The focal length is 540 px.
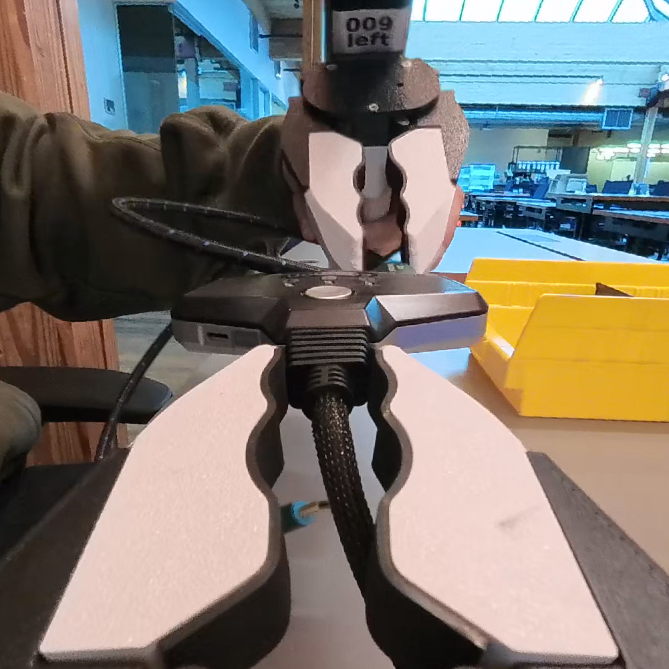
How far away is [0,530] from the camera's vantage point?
296 mm

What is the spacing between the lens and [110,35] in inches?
203.90

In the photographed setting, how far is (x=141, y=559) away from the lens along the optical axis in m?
0.07

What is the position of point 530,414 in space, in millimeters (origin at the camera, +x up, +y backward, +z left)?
(-67, -432, -157)

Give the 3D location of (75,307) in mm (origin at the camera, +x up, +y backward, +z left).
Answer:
(18, -407, 196)

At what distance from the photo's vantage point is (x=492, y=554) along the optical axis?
73 millimetres

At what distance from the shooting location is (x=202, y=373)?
61.7 centimetres

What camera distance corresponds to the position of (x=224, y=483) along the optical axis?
8.5 centimetres

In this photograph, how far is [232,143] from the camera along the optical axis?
378 mm

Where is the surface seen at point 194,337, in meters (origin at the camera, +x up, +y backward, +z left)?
(-0.002, -0.170, 0.045)

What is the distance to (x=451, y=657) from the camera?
0.06 metres

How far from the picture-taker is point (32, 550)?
0.237 feet
